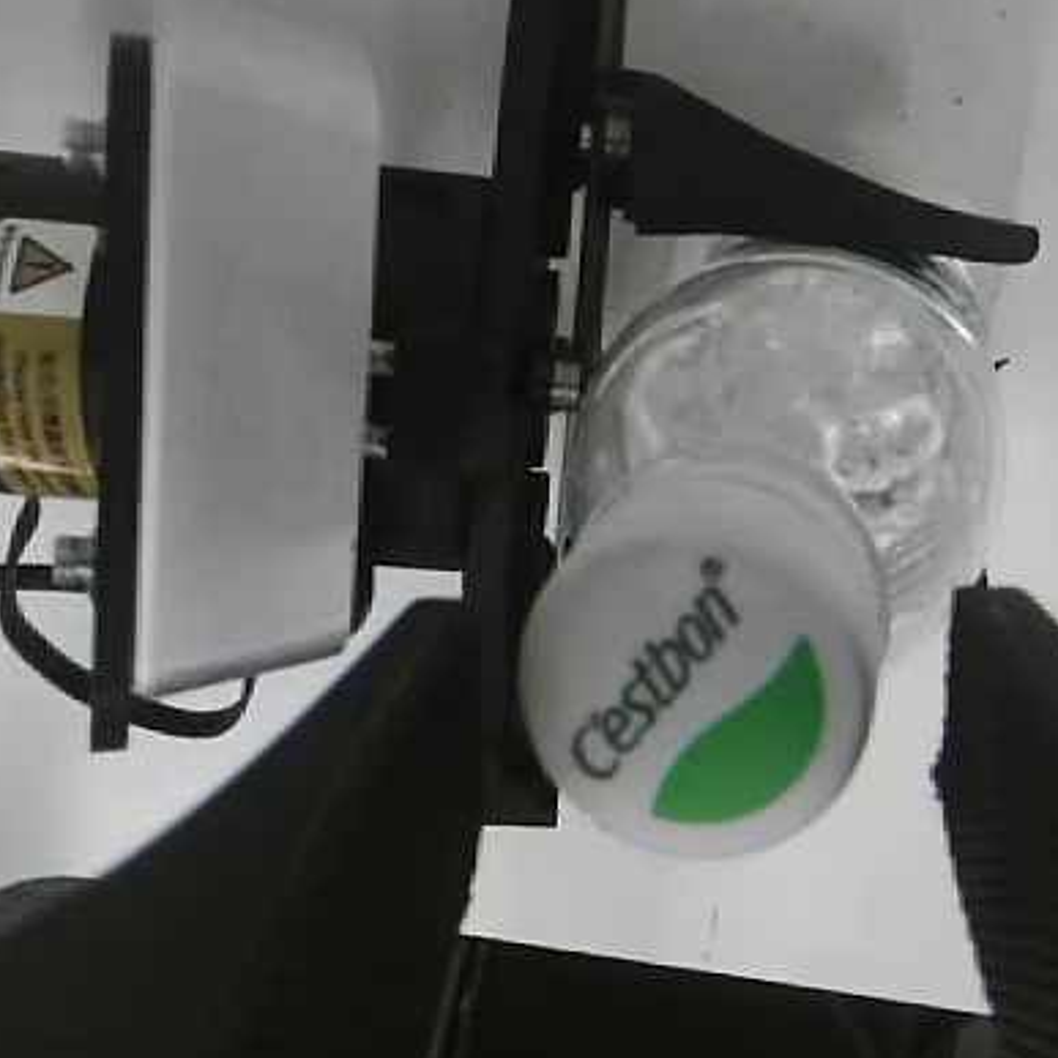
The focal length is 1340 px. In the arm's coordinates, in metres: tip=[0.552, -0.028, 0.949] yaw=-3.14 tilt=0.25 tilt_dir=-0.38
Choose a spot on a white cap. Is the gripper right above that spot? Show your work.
White cap: at (703, 698)
Where the gripper would land: (716, 690)
Gap right in the image ≈ 0.000 m
Gap up in the image ≈ 0.002 m
Image right, in the arm's axes = (cos(yaw), sin(yaw)) = (cos(-3.14), sin(-3.14)) = (-1.000, -0.002)
Image up, in the arm's axes = (-sin(yaw), cos(yaw)) = (0.002, -1.000)
Move = gap right * image right + gap up * image up = 0.000 * (-1.000, -0.002) + 0.002 * (0.002, -1.000) = (0.000, -0.002) m
Goal = tip + move = (0.552, -0.028) + (0.000, -0.002) = (0.552, -0.030) m
Distance to move = sqrt(0.000^2 + (-0.002)^2) = 0.002 m
Lined up (within 0.02 m)? 0.002 < 0.02, so yes
